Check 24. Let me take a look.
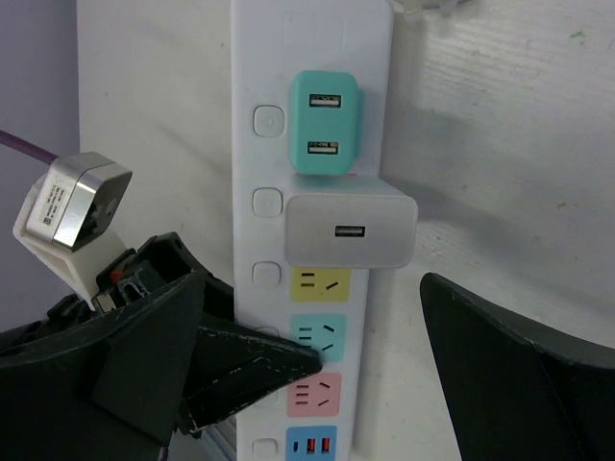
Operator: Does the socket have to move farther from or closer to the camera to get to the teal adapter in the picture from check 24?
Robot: closer
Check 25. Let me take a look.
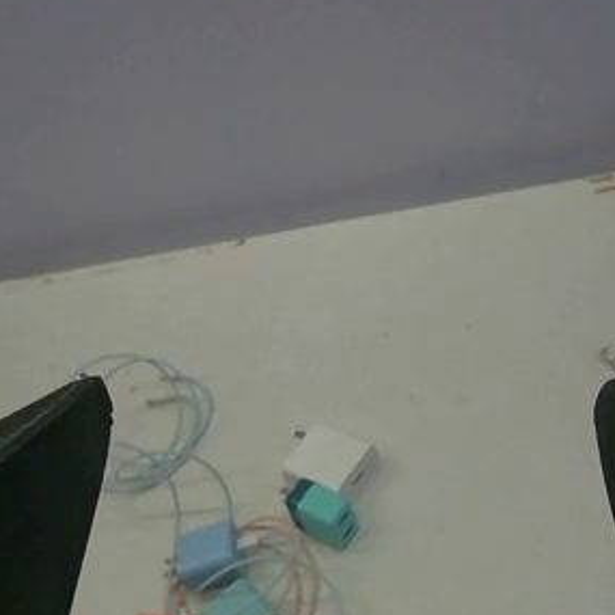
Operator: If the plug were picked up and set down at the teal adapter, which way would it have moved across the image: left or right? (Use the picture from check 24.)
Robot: right
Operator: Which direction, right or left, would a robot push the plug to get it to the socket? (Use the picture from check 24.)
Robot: right
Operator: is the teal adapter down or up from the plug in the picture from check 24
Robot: up
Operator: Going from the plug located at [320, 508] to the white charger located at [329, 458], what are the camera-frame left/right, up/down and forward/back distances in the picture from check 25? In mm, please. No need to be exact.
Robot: right 5 millimetres / up 29 millimetres / forward 38 millimetres
